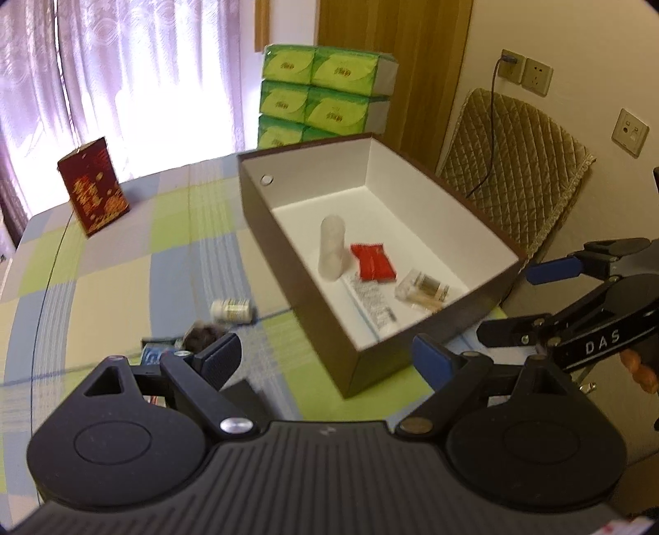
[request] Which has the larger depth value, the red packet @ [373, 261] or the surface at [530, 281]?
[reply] The red packet @ [373, 261].
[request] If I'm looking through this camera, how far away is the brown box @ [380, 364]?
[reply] ~26.5 centimetres.
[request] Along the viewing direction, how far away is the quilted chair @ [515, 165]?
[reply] ~67.8 centimetres.
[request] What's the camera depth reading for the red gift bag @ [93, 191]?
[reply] ~40.4 centimetres.
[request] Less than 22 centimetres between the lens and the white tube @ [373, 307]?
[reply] No.
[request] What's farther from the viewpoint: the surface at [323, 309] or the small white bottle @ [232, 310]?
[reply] The small white bottle @ [232, 310].
